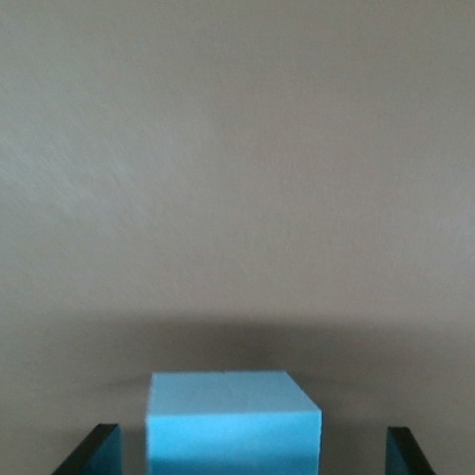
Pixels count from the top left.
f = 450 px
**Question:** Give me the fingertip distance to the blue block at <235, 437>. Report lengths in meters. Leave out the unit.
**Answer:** 0.011

